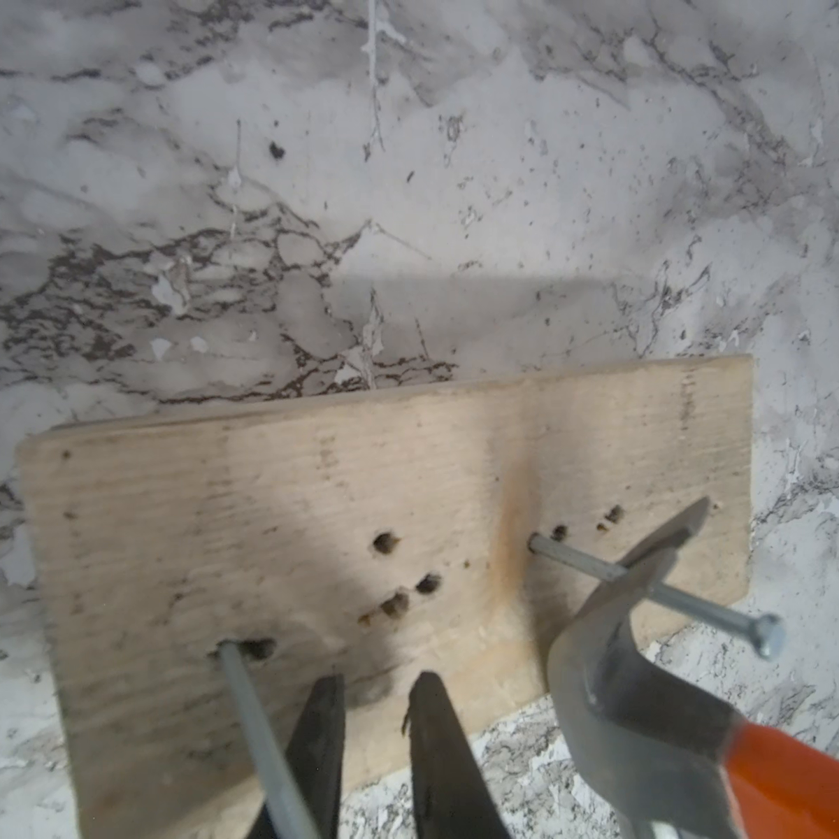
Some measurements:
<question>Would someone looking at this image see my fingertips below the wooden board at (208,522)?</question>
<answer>Yes.</answer>
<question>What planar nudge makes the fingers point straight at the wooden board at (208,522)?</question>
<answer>Adjust 0.027 m to the left and 0.039 m up.</answer>
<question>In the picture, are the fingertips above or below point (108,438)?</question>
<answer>In the picture, the fingertips are below point (108,438).</answer>
